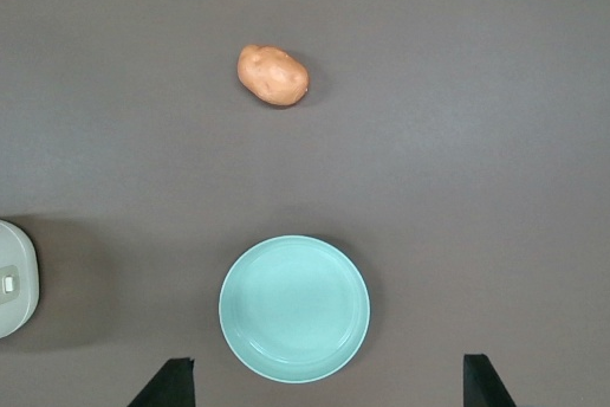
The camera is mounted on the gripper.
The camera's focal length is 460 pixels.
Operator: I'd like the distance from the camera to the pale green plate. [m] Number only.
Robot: 0.618
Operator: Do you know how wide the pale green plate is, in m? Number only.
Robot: 0.199
